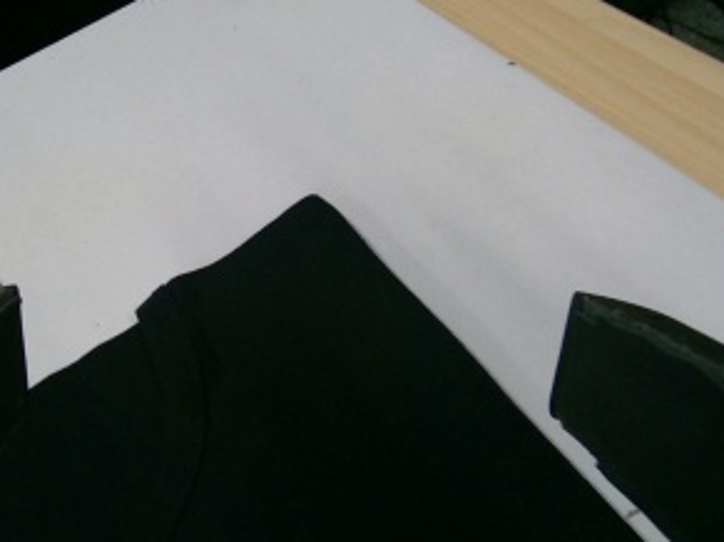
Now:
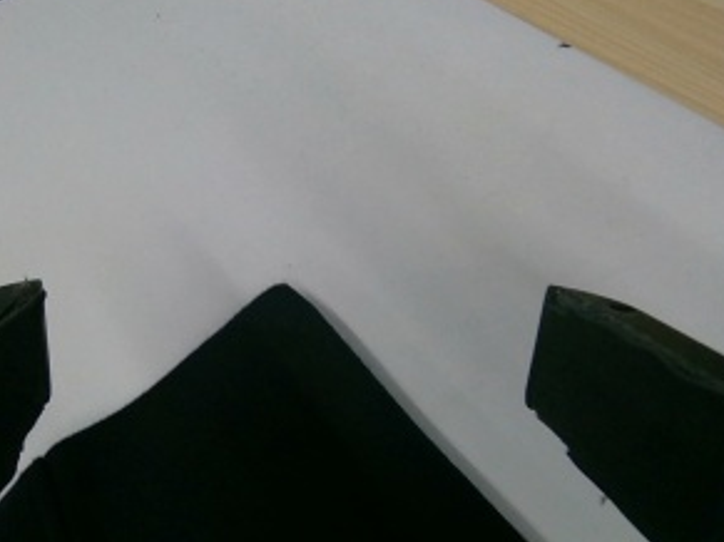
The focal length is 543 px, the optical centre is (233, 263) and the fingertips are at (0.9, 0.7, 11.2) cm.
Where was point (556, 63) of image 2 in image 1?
[504, 75]
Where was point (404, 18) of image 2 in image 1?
[407, 39]
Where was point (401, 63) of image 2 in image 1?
[403, 69]
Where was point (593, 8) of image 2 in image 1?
[542, 41]
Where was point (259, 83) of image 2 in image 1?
[306, 77]
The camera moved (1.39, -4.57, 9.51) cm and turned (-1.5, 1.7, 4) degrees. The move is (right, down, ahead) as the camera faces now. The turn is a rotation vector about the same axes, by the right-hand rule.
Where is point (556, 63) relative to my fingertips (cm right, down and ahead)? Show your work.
Same point in image 1: (504, 75)
Lens distortion: small
With the camera's turn undone = (504, 75) rotated by (1.5, -1.7, -4) degrees = (473, 44)
Shift in x = 473 − 556 = -83 px
Pixels from centre = 473 − 233 = 240 px
Depth = (focal length × move right − pixels from centre × move ahead) / shift = (543 × 1.39 − 240 × 9.51) / (-83) = (754.77 − 2282.4) / (-83) = -1527.63 / (-83) = 18.4 cm
Right of the camera = (x − centre x) × depth / focal length = (556 − 233) × 18.4 / 543 = 10.9 cm
Down from the camera = (y − centre y) × depth / focal length = (63 − 263) × 18.4 / 543 = -6.8 cm
From the fingertips = (right, down, depth) − fingertips = (10.9, -6.8, 18.4) − (0.9, 0.7, 11.2) = (10.0, -7.5, 7.2) cm
Between the fingers? no
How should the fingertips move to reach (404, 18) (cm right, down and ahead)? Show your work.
Same point in image 1: (407, 39)
Lens distortion: small
With the camera's turn undone = (407, 39) rotated by (1.5, -1.7, -4) degrees = (375, 13)
Shift in x = 375 − 404 = -29 px
Pixels from centre = 375 − 233 = 142 px
Depth = (focal length × move right − pixels from centre × move ahead) / shift = (543 × 1.39 − 142 × 9.51) / (-29) = (754.77 − 1350.42) / (-29) = -595.65 / (-29) = 20.5 cm
Right of the camera = (x − centre x) × depth / focal length = (404 − 233) × 20.5 / 543 = 6.5 cm
Down from the camera = (y − centre y) × depth / focal length = (18 − 263) × 20.5 / 543 = -9.2 cm
From the fingertips = (right, down, depth) − fingertips = (6.5, -9.2, 20.5) − (0.9, 0.7, 11.2) = (5.6, -9.9, 9.3) cm
Between the fingers? no
